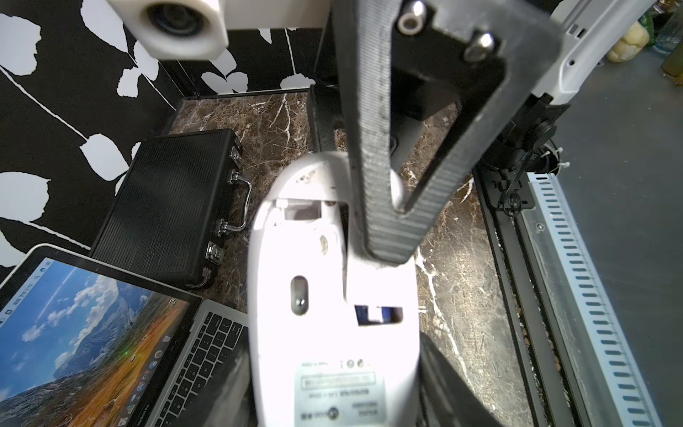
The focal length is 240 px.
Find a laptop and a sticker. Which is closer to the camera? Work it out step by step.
Laptop: pixel (115, 346), depth ≈ 30.4 cm
Sticker: pixel (340, 387), depth ≈ 7.4 cm
Depths: 7.4 < 30.4
Closer: sticker
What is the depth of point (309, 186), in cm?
8.2
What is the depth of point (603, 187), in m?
0.406
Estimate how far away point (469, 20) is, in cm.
6.2
